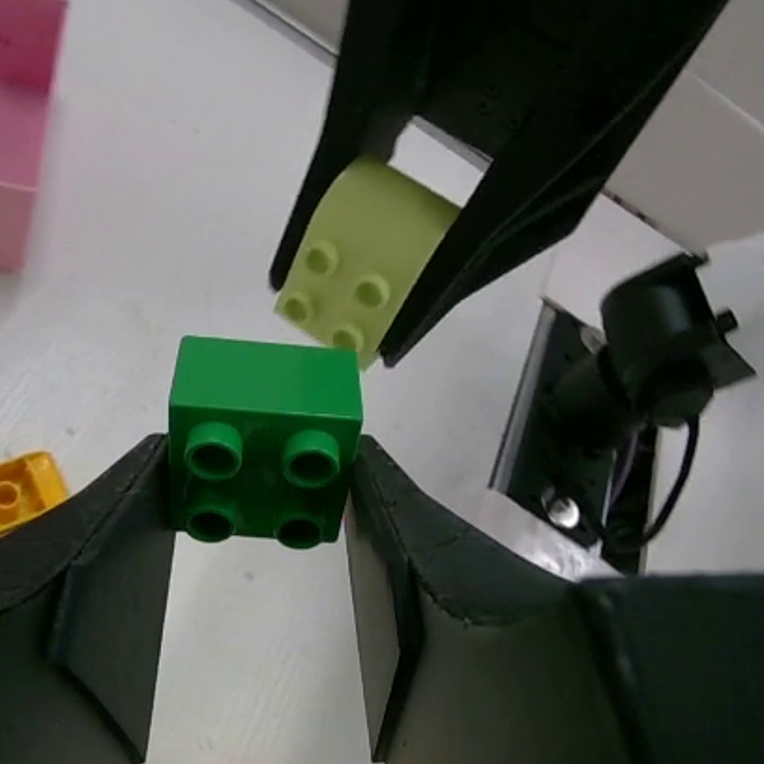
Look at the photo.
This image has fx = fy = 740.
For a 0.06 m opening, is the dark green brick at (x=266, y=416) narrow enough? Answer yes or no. Yes.
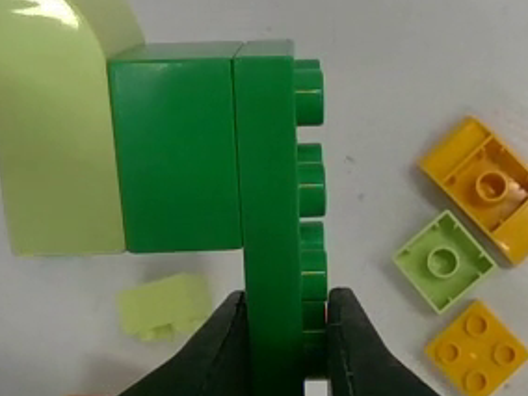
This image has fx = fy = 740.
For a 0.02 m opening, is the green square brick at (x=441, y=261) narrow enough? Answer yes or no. No.
